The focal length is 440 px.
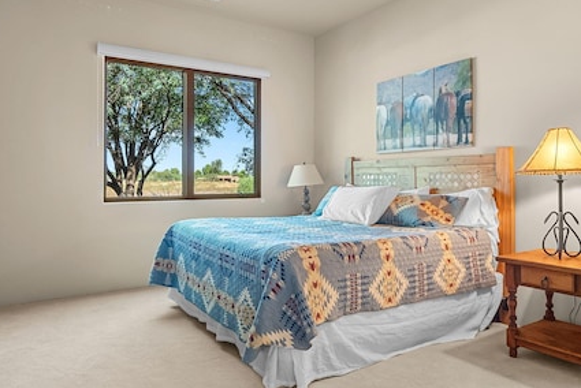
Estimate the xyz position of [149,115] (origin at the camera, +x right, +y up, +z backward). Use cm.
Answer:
(-143, 80, -451)

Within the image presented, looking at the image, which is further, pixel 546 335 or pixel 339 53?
pixel 339 53

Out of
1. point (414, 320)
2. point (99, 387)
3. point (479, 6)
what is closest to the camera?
point (99, 387)

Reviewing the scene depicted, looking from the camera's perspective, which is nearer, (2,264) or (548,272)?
(548,272)

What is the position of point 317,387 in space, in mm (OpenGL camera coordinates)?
(140, -979, -2289)

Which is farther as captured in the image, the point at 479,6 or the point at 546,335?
the point at 479,6

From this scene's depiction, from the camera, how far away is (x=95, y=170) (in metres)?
4.14

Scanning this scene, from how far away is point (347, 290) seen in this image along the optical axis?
2.45m

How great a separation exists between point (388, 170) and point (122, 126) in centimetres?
264

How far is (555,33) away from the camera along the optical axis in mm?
2978

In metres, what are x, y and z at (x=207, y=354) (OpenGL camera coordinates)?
(-0.50, -0.96, -2.71)

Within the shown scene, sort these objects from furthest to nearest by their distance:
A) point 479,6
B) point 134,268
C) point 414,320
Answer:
point 134,268, point 479,6, point 414,320

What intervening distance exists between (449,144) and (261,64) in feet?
7.66

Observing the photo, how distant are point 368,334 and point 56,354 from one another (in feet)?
6.13

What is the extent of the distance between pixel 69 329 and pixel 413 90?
3387mm

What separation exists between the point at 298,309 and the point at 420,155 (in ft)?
7.63

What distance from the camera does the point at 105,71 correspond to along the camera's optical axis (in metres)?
4.21

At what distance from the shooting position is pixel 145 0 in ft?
14.0

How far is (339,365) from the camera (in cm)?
244

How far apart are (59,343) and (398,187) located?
297cm

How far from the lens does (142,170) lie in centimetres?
448

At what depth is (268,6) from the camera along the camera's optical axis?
4413 millimetres

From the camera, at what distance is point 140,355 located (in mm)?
2693
